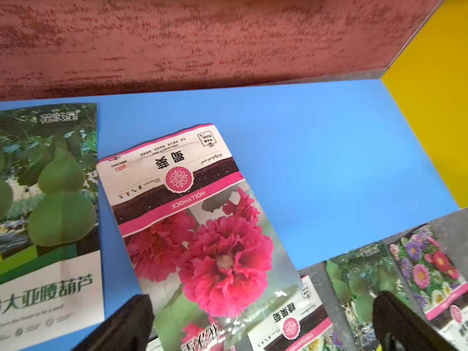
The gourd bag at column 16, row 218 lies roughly 19.2 cm from the fingertips.
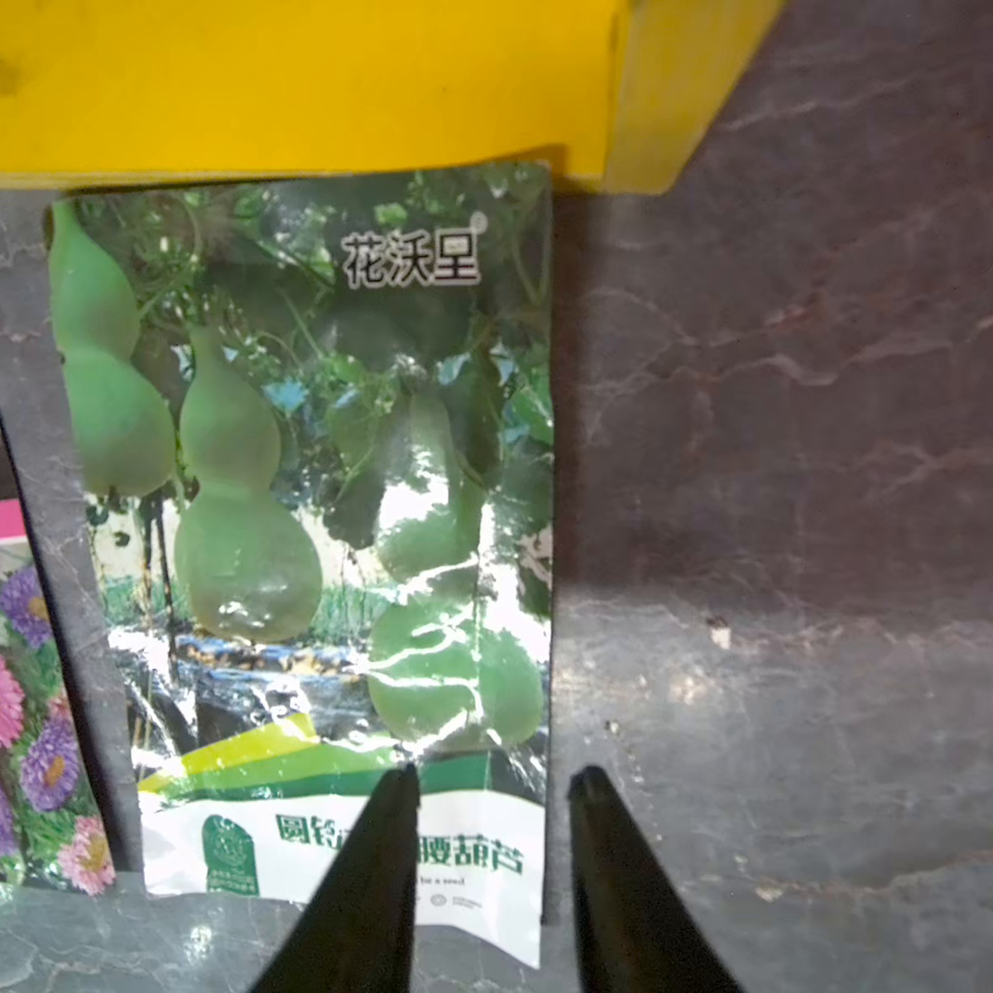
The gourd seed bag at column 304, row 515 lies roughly 7.2 cm from the fingertips.
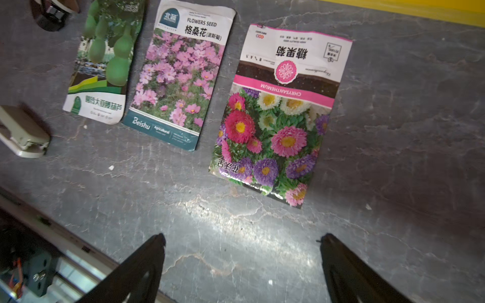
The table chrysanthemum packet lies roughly 13.3 cm from the fingertips.
